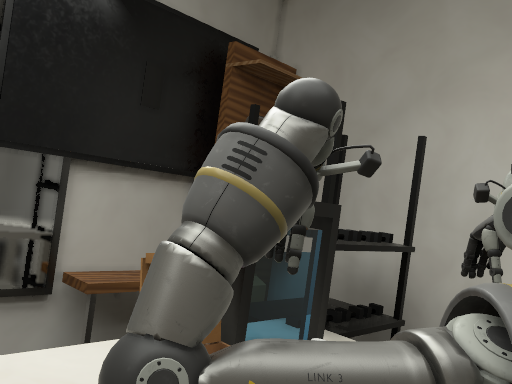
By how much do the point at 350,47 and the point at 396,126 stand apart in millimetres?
626

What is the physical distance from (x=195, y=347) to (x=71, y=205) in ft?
7.315

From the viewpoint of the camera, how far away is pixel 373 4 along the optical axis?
9.474 ft

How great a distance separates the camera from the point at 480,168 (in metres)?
2.368

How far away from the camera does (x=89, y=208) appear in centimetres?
250.8

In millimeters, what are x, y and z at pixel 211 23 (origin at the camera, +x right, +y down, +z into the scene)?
(-276, -1045, 2970)

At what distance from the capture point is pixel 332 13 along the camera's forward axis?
309.3 centimetres

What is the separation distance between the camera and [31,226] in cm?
226.6

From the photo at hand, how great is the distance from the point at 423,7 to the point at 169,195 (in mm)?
1799

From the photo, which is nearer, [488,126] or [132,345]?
[132,345]

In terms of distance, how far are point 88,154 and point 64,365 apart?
1438 millimetres

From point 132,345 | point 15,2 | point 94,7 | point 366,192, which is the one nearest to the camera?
point 132,345

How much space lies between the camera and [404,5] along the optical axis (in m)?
2.745

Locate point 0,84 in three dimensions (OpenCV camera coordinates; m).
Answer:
(-1.118, -0.470, 2.095)

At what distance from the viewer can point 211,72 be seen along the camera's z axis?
2924 millimetres

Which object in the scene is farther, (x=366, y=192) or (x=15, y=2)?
(x=366, y=192)

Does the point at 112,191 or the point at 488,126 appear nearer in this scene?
the point at 488,126

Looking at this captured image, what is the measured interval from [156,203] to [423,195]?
4.916 feet

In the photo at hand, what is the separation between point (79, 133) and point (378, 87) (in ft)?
5.517

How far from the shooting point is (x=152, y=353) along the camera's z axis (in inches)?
14.58

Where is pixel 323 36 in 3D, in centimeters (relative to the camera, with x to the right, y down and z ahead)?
(44.0, -101.5, 312.5)

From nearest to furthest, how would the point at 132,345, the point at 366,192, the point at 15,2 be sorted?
1. the point at 132,345
2. the point at 15,2
3. the point at 366,192

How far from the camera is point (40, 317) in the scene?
7.798 ft
